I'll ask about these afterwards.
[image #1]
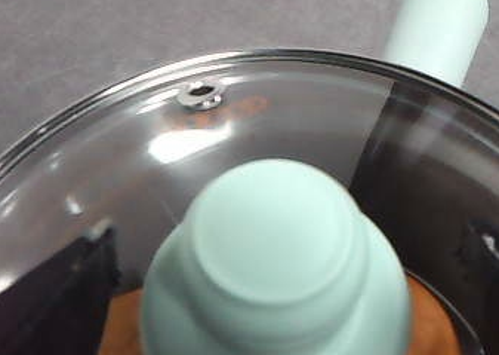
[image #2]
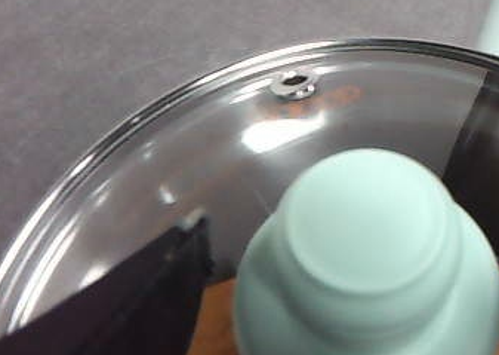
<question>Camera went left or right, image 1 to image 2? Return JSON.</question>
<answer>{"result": "left"}</answer>
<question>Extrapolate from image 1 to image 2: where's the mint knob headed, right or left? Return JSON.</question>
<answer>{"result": "right"}</answer>
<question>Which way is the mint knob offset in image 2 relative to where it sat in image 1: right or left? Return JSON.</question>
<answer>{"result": "right"}</answer>
